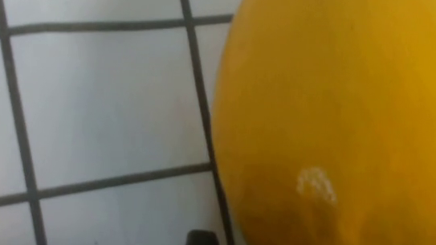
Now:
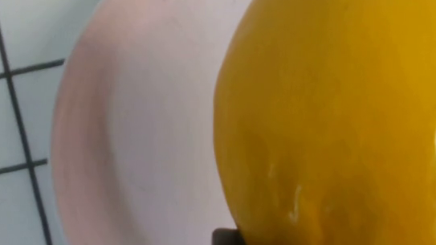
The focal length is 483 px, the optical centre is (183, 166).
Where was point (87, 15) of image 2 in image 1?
out of view
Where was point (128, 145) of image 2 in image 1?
out of view
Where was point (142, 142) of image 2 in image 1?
out of view
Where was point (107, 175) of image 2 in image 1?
out of view
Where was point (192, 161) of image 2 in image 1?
out of view
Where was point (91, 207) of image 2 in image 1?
out of view
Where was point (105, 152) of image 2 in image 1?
out of view
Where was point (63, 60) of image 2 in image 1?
out of view
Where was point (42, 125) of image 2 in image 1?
out of view
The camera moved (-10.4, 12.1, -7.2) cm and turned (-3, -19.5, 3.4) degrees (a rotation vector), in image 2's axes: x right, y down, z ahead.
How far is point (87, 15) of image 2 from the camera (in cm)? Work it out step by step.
Same point in image 1: out of view, so can't triangulate
Depth ≈ 20.6 cm
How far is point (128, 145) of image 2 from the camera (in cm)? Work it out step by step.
Same point in image 1: out of view, so can't triangulate
Depth ≈ 19.8 cm
